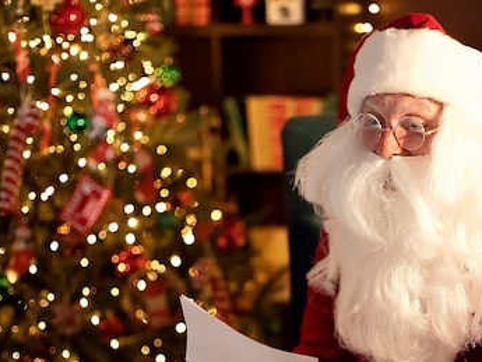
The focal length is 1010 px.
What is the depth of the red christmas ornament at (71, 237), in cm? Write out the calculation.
Opposite edges: (66, 223), (66, 256)
Actual size ~ 9.8 cm
Size in the image = 256 - 223 = 33 px
Depth = focal length * actual size / size in the image = 1010 * 9.8 / 33 = 299.9 cm
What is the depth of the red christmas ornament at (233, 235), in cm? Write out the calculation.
Opposite edges: (231, 216), (231, 250)
Actual size ~ 11.8 cm
Size in the image = 250 - 216 = 34 px
Depth = focal length * actual size / size in the image = 1010 * 11.8 / 34 = 350.5 cm
